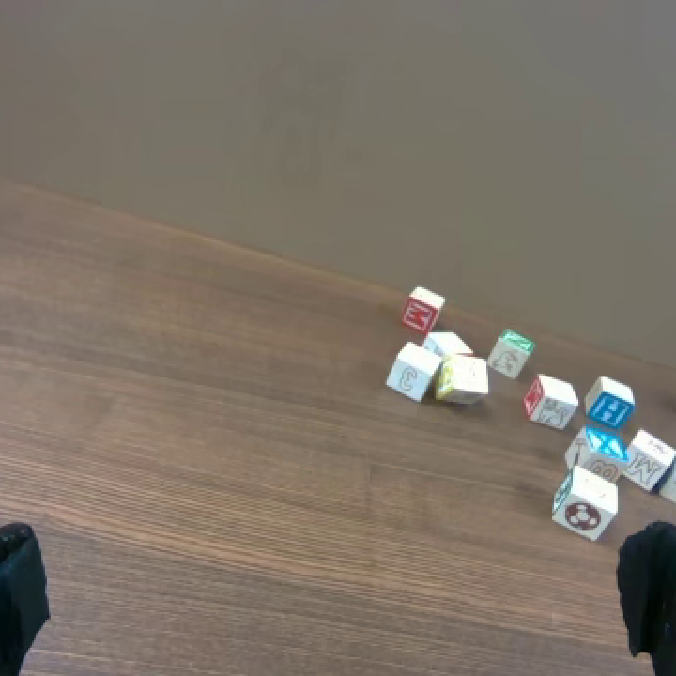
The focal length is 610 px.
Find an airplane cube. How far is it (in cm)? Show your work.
Pixel: (553, 402)
Edge pixels: (528, 394), (576, 410)
Size in the image = sqrt((576 - 528)**2 + (410 - 394)**2) = 51 px
Physical size ~ 3.9 cm
Depth = focal length * physical size / size in the image = 610 * 3.9 / 51 = 46.6 cm
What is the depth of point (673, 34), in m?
0.535
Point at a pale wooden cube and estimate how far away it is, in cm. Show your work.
Pixel: (581, 507)
Edge pixels: (559, 490), (613, 517)
Size in the image = sqrt((613 - 559)**2 + (517 - 490)**2) = 60 px
Physical size ~ 3.7 cm
Depth = focal length * physical size / size in the image = 610 * 3.7 / 60 = 37.6 cm
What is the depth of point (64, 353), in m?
0.393
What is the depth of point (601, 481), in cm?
40.2
